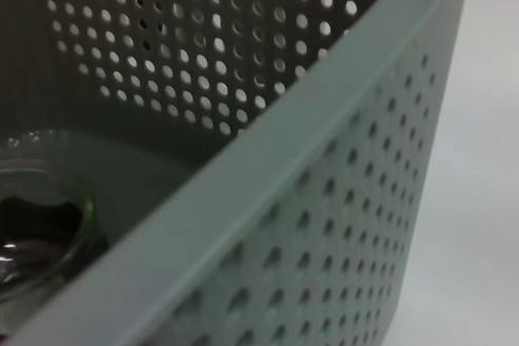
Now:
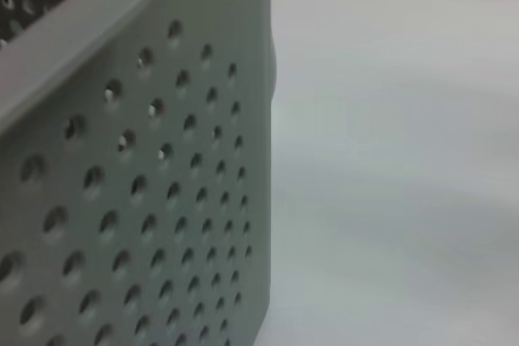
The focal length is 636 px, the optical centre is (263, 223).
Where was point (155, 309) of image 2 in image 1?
[352, 283]
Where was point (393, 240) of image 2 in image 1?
[510, 257]
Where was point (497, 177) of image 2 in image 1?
out of view
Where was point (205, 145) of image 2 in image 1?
[405, 143]
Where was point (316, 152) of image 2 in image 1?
[429, 170]
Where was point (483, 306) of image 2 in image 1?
out of view
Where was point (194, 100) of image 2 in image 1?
[409, 101]
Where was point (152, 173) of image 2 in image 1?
[377, 160]
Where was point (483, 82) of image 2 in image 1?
out of view
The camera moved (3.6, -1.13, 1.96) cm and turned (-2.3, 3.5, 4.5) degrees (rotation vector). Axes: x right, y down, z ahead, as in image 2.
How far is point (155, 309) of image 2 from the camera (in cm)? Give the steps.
In image 1: (352, 283)
Lens distortion: small
Corrected for the turn = (352, 283) rotated by (2.3, -3.5, -4.5) degrees = (316, 251)
Parallax in x = 316 − 155 = 161 px
Pixels from centre = 316 − 263 = 53 px
Depth = (focal length × move right − pixels from centre × move ahead) / parallax = (636 × 3.6 − 53 × 1.96) / 161 = (2289.6 − 103.88) / 161 = 2185.72 / 161 = 13.6 cm
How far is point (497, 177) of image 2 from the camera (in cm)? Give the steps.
In image 1: out of view, so can't triangulate
Estimated depth ≈ 29.1 cm
